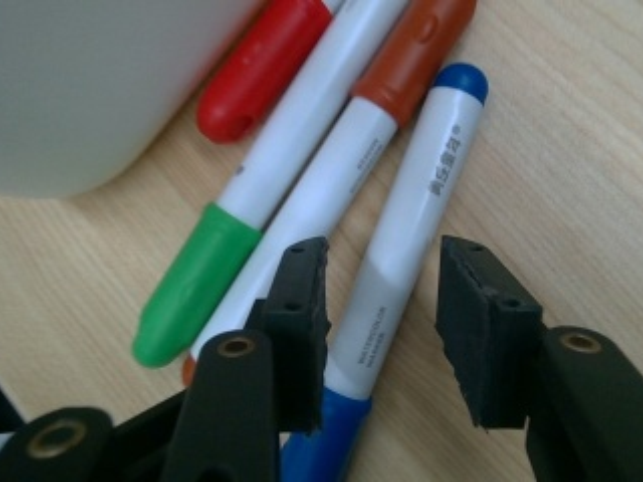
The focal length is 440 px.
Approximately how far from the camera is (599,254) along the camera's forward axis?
112mm

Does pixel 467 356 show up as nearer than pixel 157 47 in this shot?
Yes

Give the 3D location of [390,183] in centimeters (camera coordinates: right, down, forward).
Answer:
(2.0, -1.6, 12.3)

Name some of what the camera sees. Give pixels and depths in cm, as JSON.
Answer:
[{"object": "red cap", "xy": [248, 75], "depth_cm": 11.7}, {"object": "bin wall", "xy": [25, 91], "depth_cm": 8.8}]

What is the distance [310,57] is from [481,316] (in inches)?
3.23

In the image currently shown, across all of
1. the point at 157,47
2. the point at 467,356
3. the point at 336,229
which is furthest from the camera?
the point at 336,229

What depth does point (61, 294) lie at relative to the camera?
13.8cm

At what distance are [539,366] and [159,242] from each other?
0.109m

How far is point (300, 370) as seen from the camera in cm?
7.1

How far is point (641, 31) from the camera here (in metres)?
0.114

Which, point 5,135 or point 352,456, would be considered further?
point 352,456

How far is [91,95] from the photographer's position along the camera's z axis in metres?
0.100

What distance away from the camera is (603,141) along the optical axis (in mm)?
113

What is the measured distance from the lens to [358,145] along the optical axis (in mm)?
111

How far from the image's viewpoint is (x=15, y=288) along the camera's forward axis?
0.141 metres

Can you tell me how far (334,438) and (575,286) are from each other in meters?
0.074

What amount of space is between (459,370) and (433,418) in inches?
1.67

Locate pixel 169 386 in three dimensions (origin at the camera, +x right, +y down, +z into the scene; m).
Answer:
(-0.044, 0.043, 0.130)
